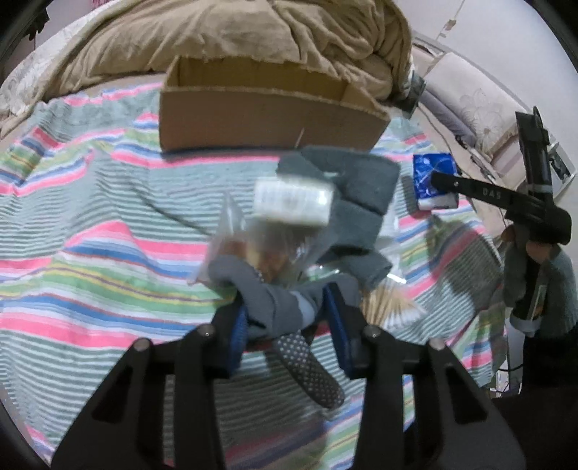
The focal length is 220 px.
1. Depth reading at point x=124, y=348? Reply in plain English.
Its depth is about 8.8 cm.
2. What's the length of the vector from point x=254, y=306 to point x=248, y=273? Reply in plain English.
1.7 cm
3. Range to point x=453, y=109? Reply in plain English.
Maybe 87.8 cm.
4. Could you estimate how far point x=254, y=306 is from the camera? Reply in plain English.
Roughly 10.0 cm from the viewpoint.
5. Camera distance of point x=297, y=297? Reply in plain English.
The camera is 10.9 cm from point x=297, y=297.
